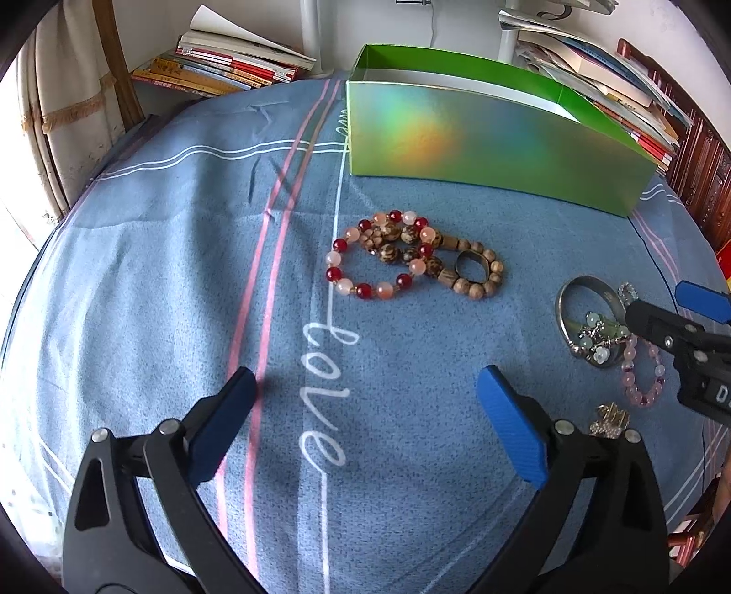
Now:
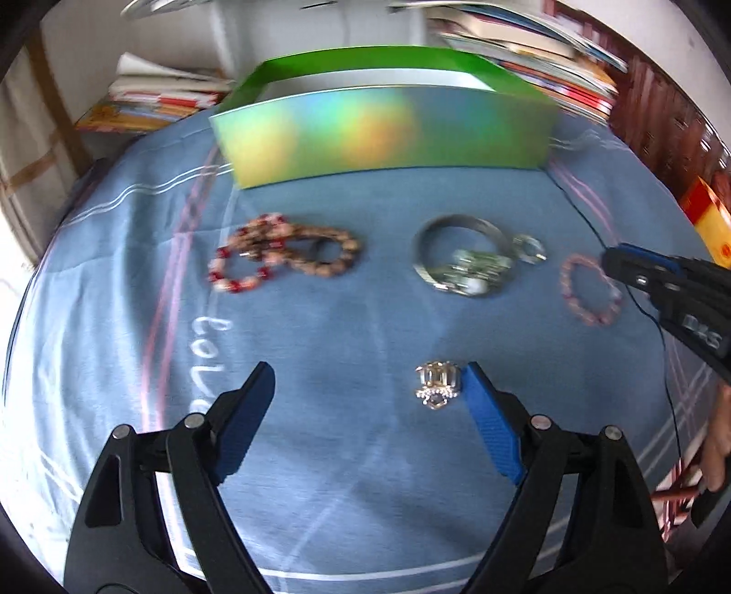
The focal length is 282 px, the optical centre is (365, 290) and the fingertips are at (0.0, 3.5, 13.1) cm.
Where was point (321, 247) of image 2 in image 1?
[462, 263]
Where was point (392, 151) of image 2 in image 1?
[515, 172]
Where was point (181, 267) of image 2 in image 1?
[277, 252]
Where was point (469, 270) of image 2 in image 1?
[598, 335]
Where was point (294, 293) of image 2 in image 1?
[440, 311]
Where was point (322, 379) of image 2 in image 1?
[474, 417]
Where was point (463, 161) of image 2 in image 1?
[570, 197]
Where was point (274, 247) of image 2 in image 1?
[418, 253]
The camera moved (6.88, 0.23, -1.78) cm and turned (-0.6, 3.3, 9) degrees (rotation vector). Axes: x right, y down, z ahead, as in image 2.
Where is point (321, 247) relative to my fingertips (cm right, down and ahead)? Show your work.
In image 1: (462, 263)
Lens distortion: small
Without the rotation = (462, 263) rotated by (0.6, -3.3, -9) degrees = (439, 247)
Parallax in x = 439 − 321 = 118 px
Pixels from centre = 439 − 365 = 74 px
Depth = (focal length × move right − pixels from centre × move ahead) / parallax = (282 × 6.88 − 74 × (-1.78)) / 118 = (1940.16 − (-131.72)) / 118 = 2071.88 / 118 = 17.6 cm
Right of the camera = (x − centre x) × depth / focal length = (321 − 365) × 17.6 / 282 = -2.7 cm
Down from the camera = (y − centre y) × depth / focal length = (247 − 290) × 17.6 / 282 = -2.7 cm
From the fingertips = (right, down, depth) − fingertips = (-2.7, -2.7, 17.6) − (0.0, 3.5, 13.1) = (-2.7, -6.2, 4.5) cm
Between the fingers? no
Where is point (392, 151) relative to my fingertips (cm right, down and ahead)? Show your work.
In image 1: (515, 172)
Lens distortion: too large to triangulate
Estimated depth ≈ 19.5 cm
Right of the camera ≈ 2.1 cm
Down from the camera ≈ -10.5 cm
From the fingertips = (right, down, depth) − fingertips = (2.1, -10.5, 19.5) − (0.0, 3.5, 13.1) = (2.1, -14.0, 6.4) cm
Between the fingers? no
